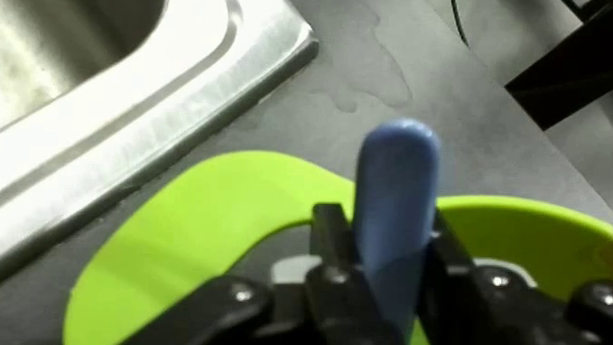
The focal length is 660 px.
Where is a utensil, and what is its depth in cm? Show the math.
Location: (396, 218)
Endpoints: (354, 226), (433, 232)
Size in pixels = √((433 - 354)² + (232 - 226)²) = 79 px
Physical size ≈ 1.8 cm
Distance from the camera = focal length · physical size / size in pixels = 660 · 1.8 / 79 = 15.0 cm
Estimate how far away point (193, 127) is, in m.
0.259
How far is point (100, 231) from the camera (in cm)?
24.3
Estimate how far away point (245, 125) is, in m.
0.271
